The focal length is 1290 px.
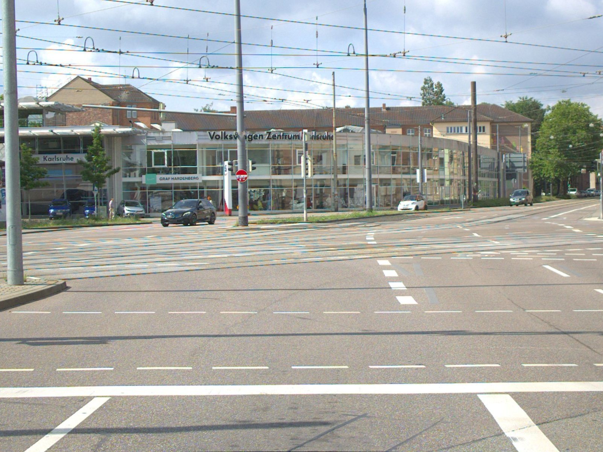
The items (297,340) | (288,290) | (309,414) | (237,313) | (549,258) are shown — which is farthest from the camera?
(549,258)

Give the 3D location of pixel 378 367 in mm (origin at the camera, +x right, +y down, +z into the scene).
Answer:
(702, 1285, 11843)

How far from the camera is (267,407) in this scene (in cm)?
956

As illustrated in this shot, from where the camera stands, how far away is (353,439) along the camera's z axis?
8290 mm

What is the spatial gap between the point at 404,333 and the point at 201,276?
9.94 m

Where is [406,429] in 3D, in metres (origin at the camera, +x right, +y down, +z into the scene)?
(0.71, 1.36, 8.66)

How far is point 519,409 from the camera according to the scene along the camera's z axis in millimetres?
9572

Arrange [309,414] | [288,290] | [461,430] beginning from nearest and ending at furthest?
1. [461,430]
2. [309,414]
3. [288,290]

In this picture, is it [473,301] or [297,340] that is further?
[473,301]

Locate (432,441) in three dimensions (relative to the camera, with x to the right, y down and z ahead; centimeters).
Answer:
(83, 137, 827)

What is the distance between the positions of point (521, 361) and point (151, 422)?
14.8ft

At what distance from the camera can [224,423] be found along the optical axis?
29.3 ft

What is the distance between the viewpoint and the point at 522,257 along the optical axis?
30.2 metres

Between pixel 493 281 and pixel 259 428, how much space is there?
50.8ft

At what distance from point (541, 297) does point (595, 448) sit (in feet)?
40.2

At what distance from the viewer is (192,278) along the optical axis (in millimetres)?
24127

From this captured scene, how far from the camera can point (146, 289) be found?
70.6 ft

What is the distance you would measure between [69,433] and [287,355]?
4648mm

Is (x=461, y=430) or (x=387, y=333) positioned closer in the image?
(x=461, y=430)

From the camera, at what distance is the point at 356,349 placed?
13.2m

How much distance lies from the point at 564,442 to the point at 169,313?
9.66 metres

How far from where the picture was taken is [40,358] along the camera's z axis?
40.8 feet
